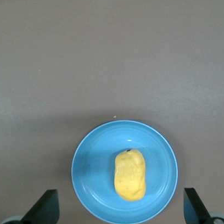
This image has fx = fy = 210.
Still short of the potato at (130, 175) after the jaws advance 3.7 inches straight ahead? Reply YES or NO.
YES
